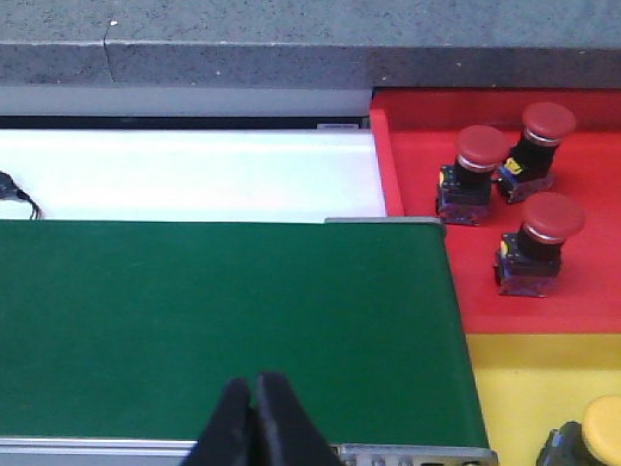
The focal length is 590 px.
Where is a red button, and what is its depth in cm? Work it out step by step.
Position in the image: (482, 144)
Edge pixels: (457, 145), (509, 145)
Apparent size = 509 - 457 = 52 px
True size: about 3.6 cm
Depth = focal length * true size / apparent size = 590 * 3.6 / 52 = 40.8 cm
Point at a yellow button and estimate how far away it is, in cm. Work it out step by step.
Position in the image: (608, 415)
Edge pixels: (607, 396), (607, 464)
Apparent size = 464 - 396 = 68 px
True size: about 3.4 cm
Depth = focal length * true size / apparent size = 590 * 3.4 / 68 = 29.5 cm
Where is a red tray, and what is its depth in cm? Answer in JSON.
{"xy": [417, 123], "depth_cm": 53.4}
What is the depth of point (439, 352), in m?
0.331
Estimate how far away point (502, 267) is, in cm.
42.0
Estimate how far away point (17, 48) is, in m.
0.475
